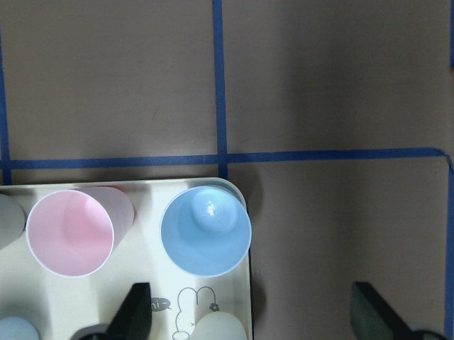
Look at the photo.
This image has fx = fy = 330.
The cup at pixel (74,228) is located 24 cm from the end effector's fingertips.
